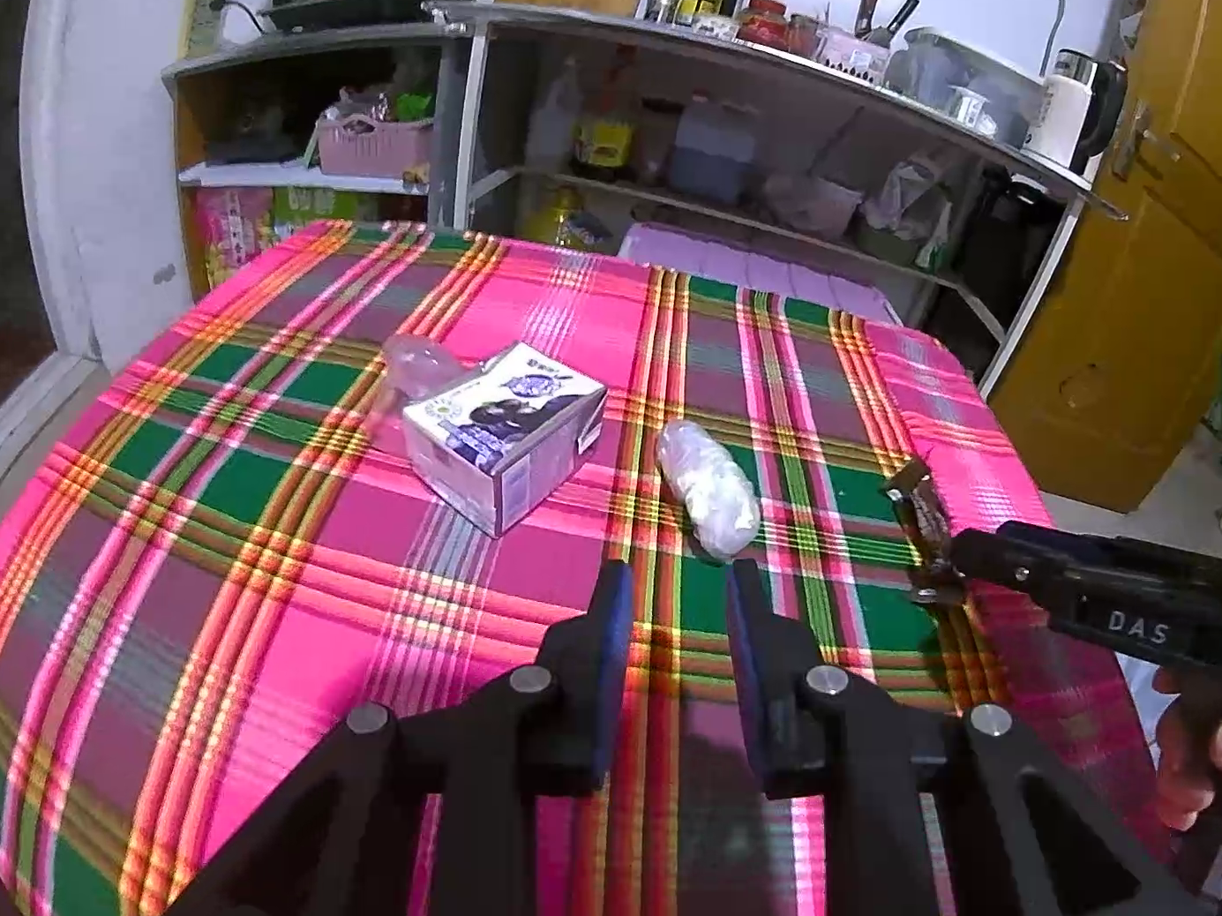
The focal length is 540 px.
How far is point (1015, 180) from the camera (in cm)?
105.4
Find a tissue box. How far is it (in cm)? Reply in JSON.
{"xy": [496, 440], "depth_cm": 18.5}
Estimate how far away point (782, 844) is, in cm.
13.0
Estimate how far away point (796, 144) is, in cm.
109.4
